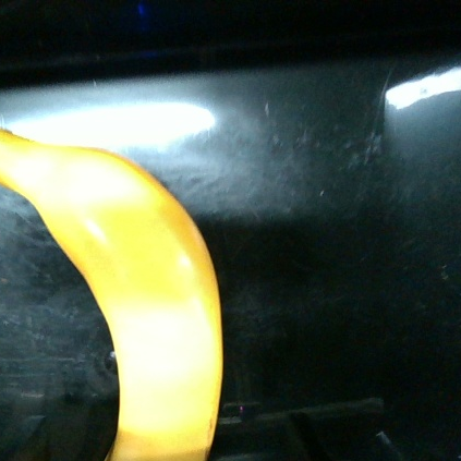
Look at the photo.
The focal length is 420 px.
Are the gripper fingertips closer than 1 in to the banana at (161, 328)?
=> no
